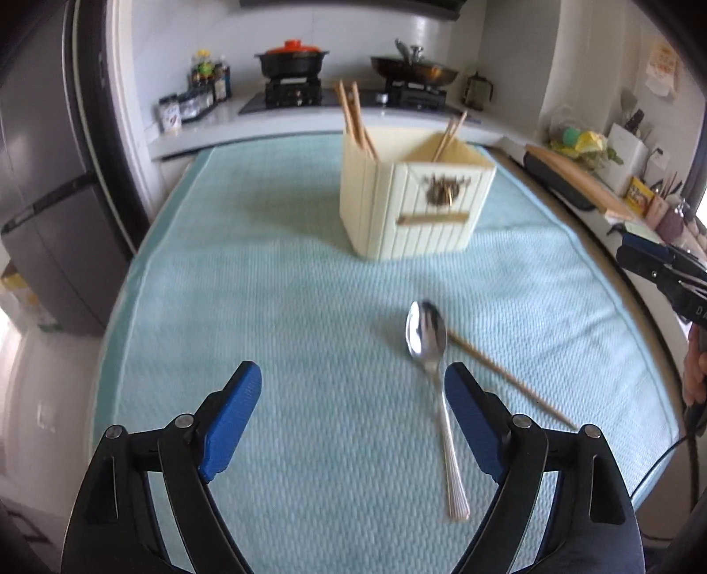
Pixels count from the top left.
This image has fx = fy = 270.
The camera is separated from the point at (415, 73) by 0.634 m.
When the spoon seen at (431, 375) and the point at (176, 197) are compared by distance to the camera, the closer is the spoon seen at (431, 375).
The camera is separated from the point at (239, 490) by 0.154 m.
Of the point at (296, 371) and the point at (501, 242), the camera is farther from the point at (501, 242).
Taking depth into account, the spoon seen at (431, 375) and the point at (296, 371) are 0.119 m apart.
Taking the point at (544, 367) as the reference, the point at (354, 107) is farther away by 0.047 m.
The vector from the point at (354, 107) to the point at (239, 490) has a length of 0.410 m.
